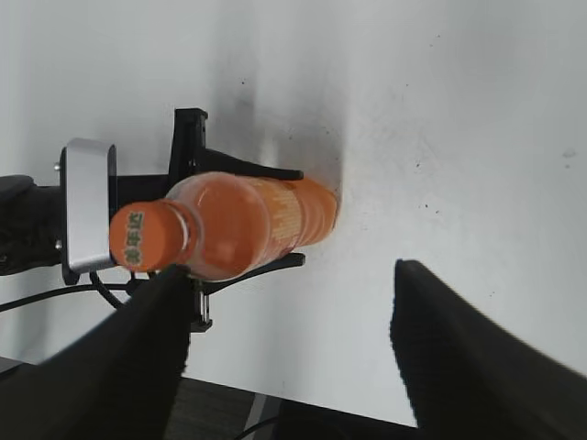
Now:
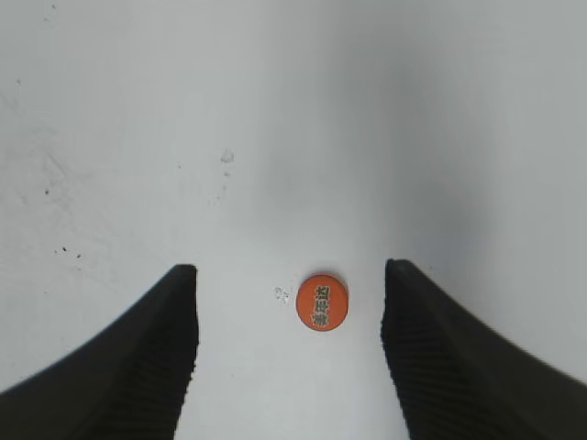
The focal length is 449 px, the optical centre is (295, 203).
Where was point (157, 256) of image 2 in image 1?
[498, 219]
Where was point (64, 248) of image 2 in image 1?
[426, 205]
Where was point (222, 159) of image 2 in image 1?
[564, 154]
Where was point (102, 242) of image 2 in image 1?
[455, 204]
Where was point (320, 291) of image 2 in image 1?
out of view
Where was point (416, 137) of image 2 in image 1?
out of view
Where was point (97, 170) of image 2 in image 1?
[460, 152]
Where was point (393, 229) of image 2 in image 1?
out of view
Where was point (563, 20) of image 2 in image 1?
out of view
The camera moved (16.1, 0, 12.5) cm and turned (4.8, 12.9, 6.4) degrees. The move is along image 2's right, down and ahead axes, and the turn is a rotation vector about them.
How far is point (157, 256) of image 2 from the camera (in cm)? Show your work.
Same point in image 1: (498, 219)
Lens distortion: small
With the camera's turn undone = (498, 219) rotated by (-4.8, -12.9, -6.4) degrees = (389, 239)
Parallax in x = 389 - 157 = 232 px
Pixels from centre = 389 - 295 = 94 px
Depth = (focal length × move right - pixels from centre × move ahead) / parallax = (449 × 16.1 - 94 × 12.5) / 232 = (7228.9 - 1175) / 232 = 6053.9 / 232 = 26.1 cm
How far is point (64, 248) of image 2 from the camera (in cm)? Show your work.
Same point in image 1: (426, 205)
Lens distortion: small
With the camera's turn undone = (426, 205) rotated by (-4.8, -12.9, -6.4) degrees = (323, 233)
Parallax in x = 323 - 64 = 259 px
Pixels from centre = 323 - 295 = 28 px
Depth = (focal length × move right - pixels from centre × move ahead) / parallax = (449 × 16.1 - 28 × 12.5) / 259 = (7228.9 - 350) / 259 = 6878.9 / 259 = 26.6 cm
